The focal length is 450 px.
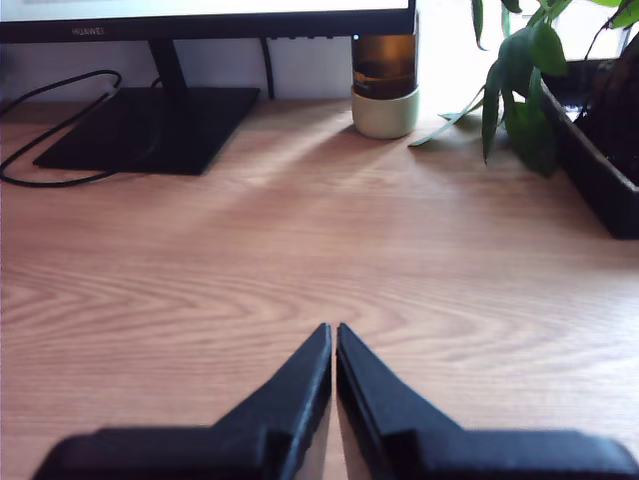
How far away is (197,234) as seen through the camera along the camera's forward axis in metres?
0.341

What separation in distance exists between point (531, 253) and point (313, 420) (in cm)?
24.5

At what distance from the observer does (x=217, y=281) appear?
11.84 inches

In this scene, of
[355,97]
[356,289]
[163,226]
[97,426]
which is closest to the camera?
[97,426]

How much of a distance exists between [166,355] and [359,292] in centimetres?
11.9

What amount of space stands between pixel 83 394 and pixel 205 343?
6.7cm

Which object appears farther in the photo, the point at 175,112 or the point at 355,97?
the point at 175,112

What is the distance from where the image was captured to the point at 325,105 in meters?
0.495

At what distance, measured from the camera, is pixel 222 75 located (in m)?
0.523

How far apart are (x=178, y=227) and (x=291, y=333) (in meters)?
0.144

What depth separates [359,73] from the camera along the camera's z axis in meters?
0.401

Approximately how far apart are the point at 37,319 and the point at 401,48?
334mm

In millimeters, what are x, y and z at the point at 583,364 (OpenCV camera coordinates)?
(130, 62, 230)

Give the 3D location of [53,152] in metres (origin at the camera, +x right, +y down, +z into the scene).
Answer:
(-0.271, -0.089, 0.451)

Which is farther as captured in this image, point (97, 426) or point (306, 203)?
point (306, 203)

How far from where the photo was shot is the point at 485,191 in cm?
34.9

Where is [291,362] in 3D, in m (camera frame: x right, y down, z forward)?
(-0.008, 0.027, 0.103)

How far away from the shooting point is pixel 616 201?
289 mm

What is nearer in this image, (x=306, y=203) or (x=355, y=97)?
(x=306, y=203)

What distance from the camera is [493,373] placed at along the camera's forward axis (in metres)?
0.230

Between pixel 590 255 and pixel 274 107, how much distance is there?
351mm

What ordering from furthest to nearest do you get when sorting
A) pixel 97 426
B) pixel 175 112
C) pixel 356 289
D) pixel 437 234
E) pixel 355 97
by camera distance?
pixel 175 112 > pixel 355 97 > pixel 437 234 > pixel 356 289 > pixel 97 426

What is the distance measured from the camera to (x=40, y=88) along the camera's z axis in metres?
0.563
